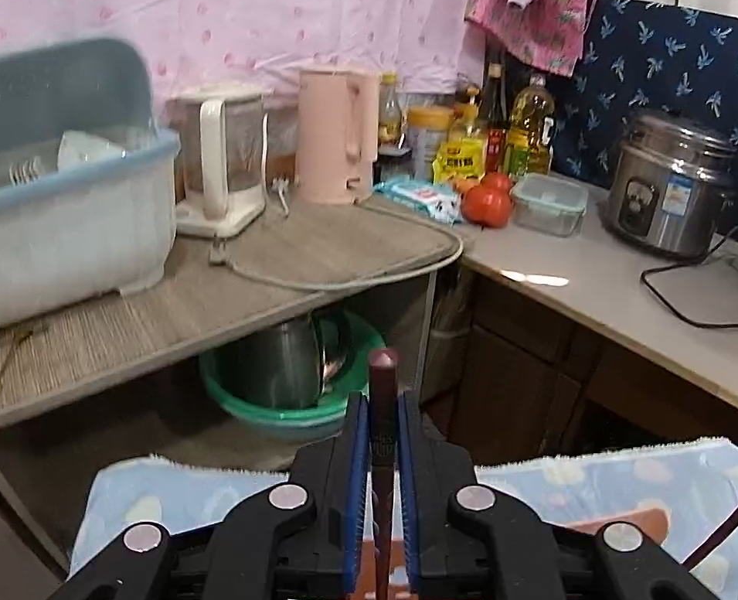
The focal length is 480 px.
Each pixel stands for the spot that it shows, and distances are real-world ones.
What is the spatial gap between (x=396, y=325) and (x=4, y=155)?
75.7 cm

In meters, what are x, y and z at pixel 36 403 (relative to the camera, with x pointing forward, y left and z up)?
(0.385, 0.333, -0.106)

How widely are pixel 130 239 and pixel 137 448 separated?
450 millimetres

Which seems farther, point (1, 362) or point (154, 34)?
point (154, 34)

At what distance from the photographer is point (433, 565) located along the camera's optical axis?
2.56 inches

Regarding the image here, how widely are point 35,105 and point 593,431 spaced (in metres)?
1.11

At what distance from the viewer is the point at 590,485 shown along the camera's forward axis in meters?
0.40

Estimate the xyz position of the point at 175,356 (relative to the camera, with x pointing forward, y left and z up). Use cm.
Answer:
(48.2, 20.9, -6.1)

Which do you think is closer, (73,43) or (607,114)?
(73,43)

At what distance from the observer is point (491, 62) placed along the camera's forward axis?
1077mm

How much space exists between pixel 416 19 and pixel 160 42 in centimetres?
64.1

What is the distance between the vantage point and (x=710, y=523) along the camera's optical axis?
322mm

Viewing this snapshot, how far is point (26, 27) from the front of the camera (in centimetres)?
48.2

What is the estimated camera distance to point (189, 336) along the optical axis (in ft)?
1.64

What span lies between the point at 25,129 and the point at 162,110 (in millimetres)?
231

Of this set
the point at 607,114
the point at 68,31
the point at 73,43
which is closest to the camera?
the point at 73,43

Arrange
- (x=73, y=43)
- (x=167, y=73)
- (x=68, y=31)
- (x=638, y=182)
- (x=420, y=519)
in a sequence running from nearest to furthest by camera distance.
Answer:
(x=420, y=519), (x=73, y=43), (x=68, y=31), (x=167, y=73), (x=638, y=182)

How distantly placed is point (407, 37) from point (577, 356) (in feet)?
2.64

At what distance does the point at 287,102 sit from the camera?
86.0 cm

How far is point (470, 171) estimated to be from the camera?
0.95 metres

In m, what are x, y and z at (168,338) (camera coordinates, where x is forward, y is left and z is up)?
(0.492, 0.221, -0.043)

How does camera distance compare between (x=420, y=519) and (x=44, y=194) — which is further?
(x=44, y=194)

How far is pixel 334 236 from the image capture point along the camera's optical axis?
739 mm
